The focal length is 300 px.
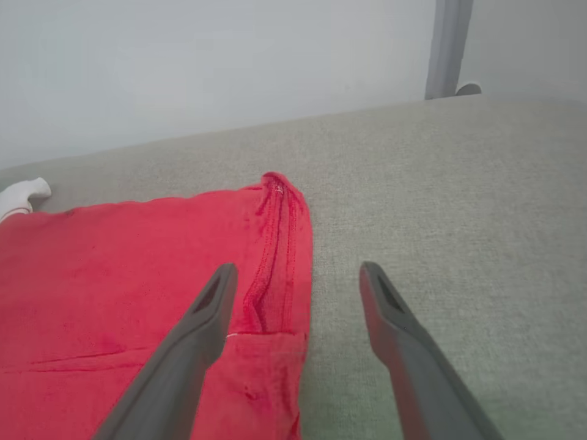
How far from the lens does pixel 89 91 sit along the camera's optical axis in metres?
0.474

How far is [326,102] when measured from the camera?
1.645 feet

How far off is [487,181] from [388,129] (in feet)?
0.344

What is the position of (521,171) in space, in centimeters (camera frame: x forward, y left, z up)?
(23.7, -18.3, 3.9)

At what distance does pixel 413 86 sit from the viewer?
0.486 m

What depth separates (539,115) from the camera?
285 mm

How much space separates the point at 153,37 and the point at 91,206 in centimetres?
28.6

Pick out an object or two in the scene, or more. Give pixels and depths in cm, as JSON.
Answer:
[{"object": "garment", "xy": [83, 275], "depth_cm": 22.6}, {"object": "grey post", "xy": [447, 49], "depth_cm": 44.7}]

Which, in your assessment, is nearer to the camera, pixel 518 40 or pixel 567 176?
pixel 567 176

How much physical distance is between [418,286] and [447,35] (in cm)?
42.6

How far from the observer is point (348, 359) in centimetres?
16.9

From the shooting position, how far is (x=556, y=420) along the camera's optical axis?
0.442ft

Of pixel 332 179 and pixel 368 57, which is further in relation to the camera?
pixel 368 57

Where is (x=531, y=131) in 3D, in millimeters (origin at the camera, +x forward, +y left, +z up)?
(268, -217, 81)

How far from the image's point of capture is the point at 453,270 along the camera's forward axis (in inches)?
7.52

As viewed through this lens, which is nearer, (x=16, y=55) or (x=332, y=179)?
(x=332, y=179)

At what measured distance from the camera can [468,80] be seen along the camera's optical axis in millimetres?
486

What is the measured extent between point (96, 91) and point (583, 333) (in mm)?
633
